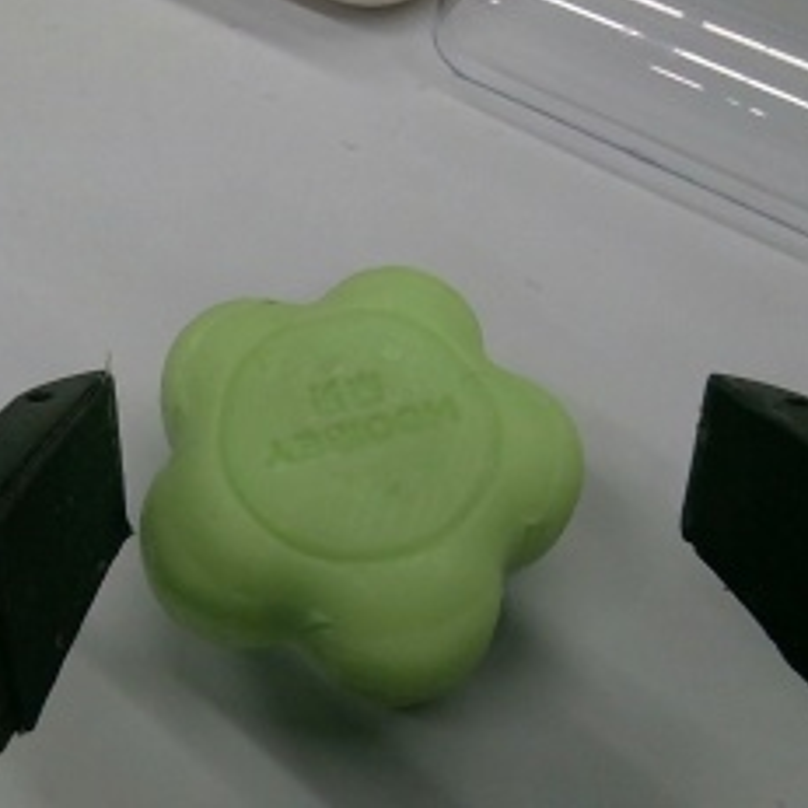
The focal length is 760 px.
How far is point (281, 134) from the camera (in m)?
0.180
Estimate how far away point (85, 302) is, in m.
0.156
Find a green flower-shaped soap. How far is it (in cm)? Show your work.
Position in the image: (362, 494)
Opposite edges: (163, 393), (550, 547)
Size in the image = √((550 - 163)² + (547 - 393)²) = 417 px
Real size ≈ 6.1 cm
Depth = focal length × real size / size in the image = 760 × 6.1 / 417 = 11.1 cm
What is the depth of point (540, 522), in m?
0.108
